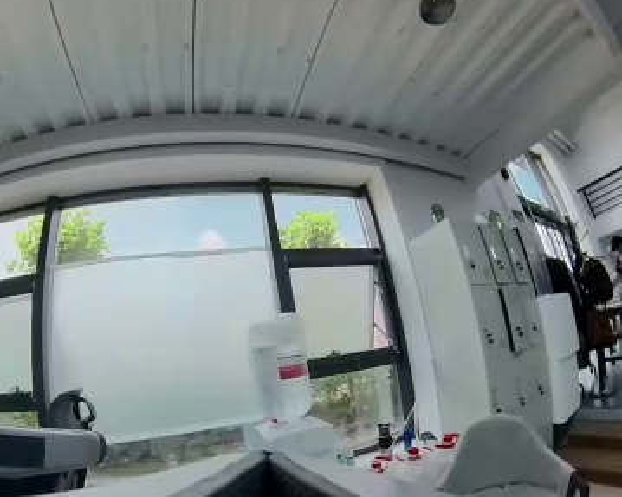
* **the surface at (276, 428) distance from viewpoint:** 0.92 metres
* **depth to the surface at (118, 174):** 1.60 metres
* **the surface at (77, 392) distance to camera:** 0.69 metres
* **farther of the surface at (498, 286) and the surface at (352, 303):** The surface at (352, 303)
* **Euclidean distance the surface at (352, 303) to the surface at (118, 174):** 2.01 metres
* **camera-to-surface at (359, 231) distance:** 2.39 metres
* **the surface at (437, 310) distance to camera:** 1.67 metres
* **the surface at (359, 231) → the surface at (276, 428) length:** 1.82 metres
